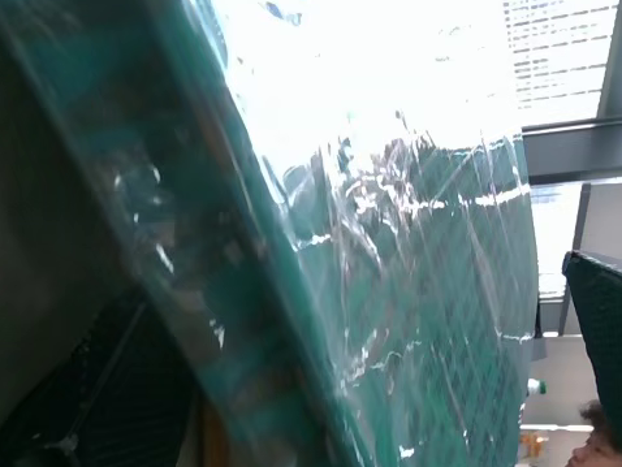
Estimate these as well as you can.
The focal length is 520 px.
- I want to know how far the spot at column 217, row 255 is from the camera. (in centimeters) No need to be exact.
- 6cm
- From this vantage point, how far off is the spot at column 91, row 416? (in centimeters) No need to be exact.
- 6cm
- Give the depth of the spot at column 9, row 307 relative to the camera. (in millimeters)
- 75mm
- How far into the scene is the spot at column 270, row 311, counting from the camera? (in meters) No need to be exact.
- 0.06m
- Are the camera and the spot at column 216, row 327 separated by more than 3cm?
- Yes
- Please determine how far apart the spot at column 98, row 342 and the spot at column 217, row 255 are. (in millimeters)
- 23mm
